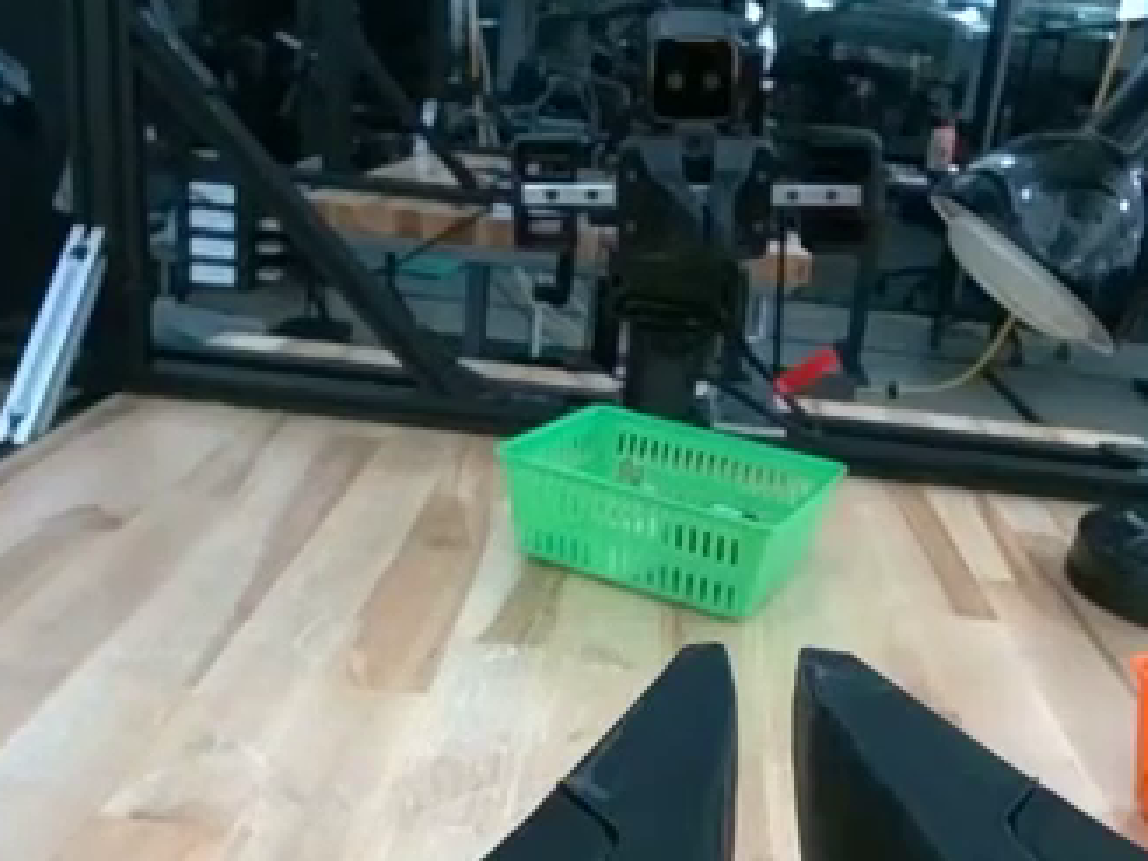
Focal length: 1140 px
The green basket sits 52.1cm from the camera.
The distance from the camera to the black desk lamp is 56.9cm.
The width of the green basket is 15.1cm.
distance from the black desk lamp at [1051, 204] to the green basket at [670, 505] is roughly 24.9cm
